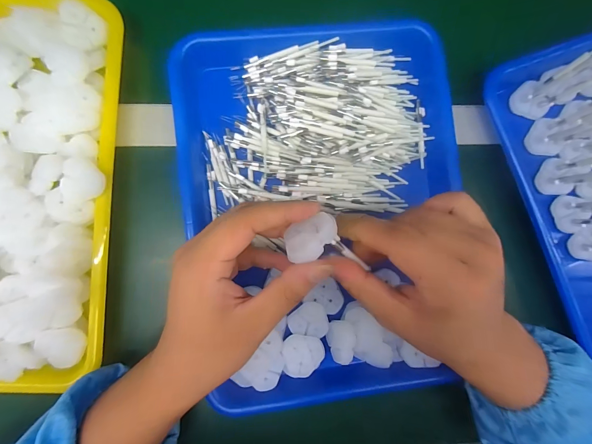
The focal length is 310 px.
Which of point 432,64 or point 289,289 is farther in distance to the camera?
point 432,64

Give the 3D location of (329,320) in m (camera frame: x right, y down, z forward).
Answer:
(0.031, 0.091, 0.285)

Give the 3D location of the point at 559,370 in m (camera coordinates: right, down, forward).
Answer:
(0.192, 0.108, 0.224)

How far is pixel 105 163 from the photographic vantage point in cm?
26.1

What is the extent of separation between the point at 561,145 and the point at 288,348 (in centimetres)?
33.3

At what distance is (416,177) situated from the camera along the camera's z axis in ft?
0.988

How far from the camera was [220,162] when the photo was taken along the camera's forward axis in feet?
0.942

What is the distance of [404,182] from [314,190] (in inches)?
3.48

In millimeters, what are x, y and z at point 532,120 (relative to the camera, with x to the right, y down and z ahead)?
(239, -103, 312)

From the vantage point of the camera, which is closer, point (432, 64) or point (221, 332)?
point (221, 332)

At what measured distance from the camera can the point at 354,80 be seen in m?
0.272

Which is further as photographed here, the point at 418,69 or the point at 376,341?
the point at 418,69

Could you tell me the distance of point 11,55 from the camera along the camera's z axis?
0.256 m

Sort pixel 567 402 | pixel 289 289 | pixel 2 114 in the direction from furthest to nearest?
1. pixel 2 114
2. pixel 567 402
3. pixel 289 289

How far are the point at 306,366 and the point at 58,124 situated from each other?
29.9cm

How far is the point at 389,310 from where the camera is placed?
203 mm

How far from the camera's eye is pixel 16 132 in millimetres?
255

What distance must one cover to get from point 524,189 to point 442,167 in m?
0.080

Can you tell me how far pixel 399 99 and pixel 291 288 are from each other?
0.699ft

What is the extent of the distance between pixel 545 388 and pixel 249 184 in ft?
0.904

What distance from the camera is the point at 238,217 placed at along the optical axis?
0.183 meters

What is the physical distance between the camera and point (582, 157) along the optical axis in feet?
1.007

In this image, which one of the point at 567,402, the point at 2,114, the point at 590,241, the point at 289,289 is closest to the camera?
the point at 289,289
